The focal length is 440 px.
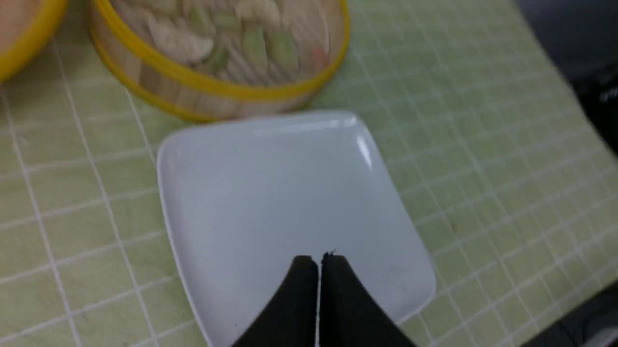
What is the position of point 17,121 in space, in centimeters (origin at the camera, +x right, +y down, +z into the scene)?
(-24.1, -4.7, 35.9)

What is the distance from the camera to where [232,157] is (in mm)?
415

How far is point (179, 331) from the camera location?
0.34m

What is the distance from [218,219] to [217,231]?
0.01 m

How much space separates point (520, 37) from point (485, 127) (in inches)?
10.57

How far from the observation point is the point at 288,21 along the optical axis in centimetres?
49.4

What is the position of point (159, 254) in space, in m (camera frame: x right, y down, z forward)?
(-0.125, 0.062, 0.361)

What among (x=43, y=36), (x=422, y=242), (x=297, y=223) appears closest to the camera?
(x=43, y=36)

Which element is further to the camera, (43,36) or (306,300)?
(43,36)

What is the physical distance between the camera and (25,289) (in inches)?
12.31

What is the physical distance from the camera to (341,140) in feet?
1.54

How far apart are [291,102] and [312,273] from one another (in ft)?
1.08

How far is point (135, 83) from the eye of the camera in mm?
390

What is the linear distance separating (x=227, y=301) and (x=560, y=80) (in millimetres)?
705

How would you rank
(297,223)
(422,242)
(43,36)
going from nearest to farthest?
1. (43,36)
2. (297,223)
3. (422,242)

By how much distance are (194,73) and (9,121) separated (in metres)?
0.15

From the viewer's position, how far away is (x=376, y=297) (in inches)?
16.56

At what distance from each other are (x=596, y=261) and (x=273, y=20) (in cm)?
53.8

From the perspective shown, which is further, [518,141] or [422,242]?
[518,141]

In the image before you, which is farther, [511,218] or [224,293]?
[511,218]

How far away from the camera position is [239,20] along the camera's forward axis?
17.48 inches

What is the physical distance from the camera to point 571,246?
0.59 m

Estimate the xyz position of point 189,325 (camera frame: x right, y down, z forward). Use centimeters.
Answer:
(-9.6, 11.7, 34.9)
